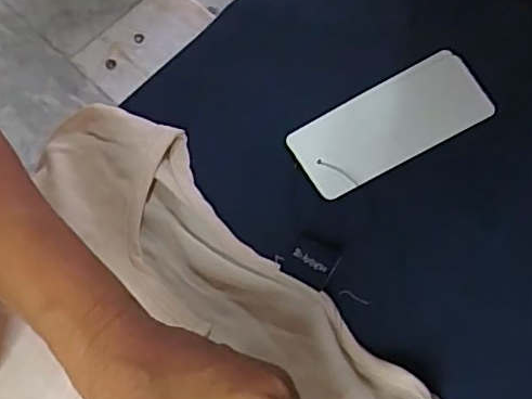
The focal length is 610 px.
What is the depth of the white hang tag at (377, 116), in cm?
35.9
